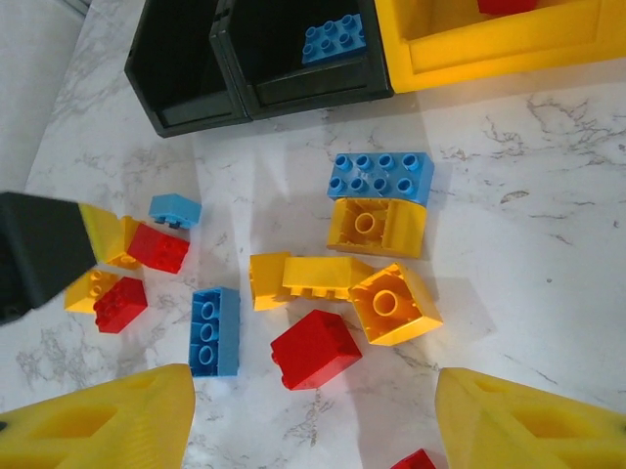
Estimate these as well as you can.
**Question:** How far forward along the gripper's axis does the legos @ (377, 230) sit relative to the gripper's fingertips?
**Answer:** 14.5 cm

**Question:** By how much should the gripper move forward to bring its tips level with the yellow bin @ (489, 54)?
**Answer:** 16.4 cm

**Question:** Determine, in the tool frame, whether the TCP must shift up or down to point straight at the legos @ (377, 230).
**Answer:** down

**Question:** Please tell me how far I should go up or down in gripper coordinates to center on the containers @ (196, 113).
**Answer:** up 3.0 cm

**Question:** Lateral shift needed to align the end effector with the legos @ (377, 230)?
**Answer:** right 3.7 cm

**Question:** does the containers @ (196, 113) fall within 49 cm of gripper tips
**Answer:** yep

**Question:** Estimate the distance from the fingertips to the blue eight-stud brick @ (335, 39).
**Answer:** 27.5 cm

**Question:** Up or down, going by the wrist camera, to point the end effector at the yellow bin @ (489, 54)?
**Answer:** up

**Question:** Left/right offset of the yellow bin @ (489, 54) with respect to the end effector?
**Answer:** right 9.5 cm

